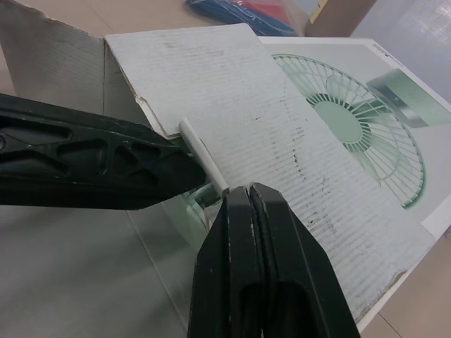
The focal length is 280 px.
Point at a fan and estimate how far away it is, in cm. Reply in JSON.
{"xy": [363, 123], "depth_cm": 15.3}
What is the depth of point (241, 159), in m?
0.11
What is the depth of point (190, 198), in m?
0.11
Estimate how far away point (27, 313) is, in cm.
11.6
